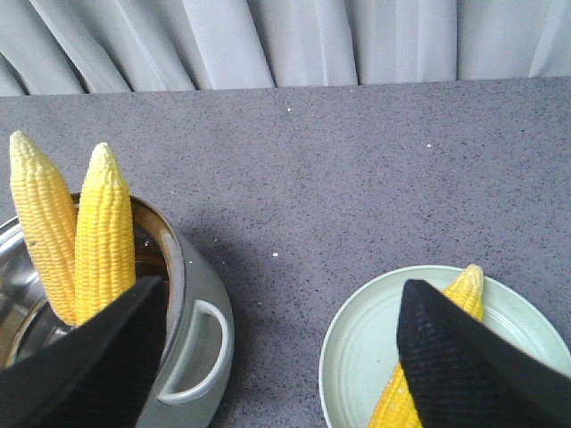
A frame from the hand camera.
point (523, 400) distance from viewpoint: 2.6 inches
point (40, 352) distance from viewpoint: 3.1 inches
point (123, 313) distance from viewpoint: 3.7 inches
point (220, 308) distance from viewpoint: 14.6 inches
